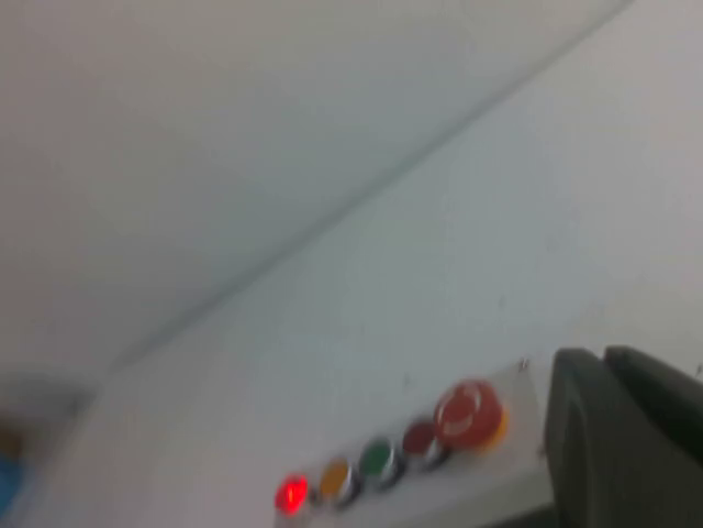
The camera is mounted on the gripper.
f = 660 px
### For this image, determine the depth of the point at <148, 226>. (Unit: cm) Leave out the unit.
89.4

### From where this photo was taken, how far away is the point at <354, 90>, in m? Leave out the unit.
0.745

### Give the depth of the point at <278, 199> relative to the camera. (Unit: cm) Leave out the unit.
86.0

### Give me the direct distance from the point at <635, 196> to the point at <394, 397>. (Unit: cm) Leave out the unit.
23.9

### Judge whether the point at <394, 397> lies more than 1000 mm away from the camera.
Nope

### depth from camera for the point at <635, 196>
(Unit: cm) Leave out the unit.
48.0

